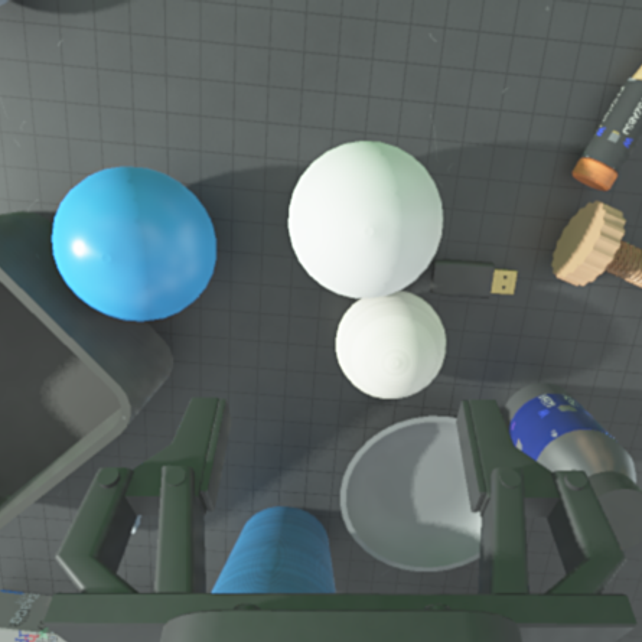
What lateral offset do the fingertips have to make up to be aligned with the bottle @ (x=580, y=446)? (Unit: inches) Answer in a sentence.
The horizontal offset in the image from the tool tip to the bottle @ (x=580, y=446) is 4.0 in right.

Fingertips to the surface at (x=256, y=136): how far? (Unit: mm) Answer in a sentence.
The gap from the gripper tips to the surface at (x=256, y=136) is around 166 mm.

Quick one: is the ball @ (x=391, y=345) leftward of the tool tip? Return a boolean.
False

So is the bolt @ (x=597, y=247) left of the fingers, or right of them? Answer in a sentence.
Relative to my fingers, the bolt @ (x=597, y=247) is on my right.

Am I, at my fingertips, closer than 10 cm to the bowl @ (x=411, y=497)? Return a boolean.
False

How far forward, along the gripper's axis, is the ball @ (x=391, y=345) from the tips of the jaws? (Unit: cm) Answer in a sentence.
In the pointing direction, the distance still to close between the jaws and the ball @ (x=391, y=345) is 7.4 cm.

